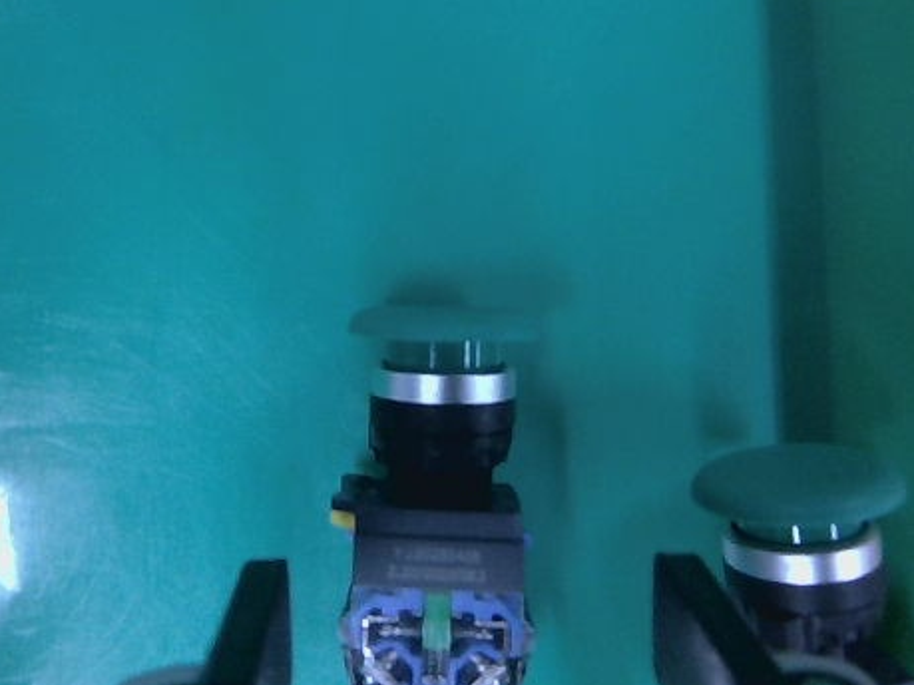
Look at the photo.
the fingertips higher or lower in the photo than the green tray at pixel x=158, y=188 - Lower
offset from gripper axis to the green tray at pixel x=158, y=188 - Left by 67 millimetres, up by 72 millimetres
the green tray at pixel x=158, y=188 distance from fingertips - 113 millimetres
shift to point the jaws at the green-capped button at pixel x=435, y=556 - Left by 6 millimetres, up by 3 millimetres
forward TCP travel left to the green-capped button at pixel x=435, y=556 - 15 millimetres
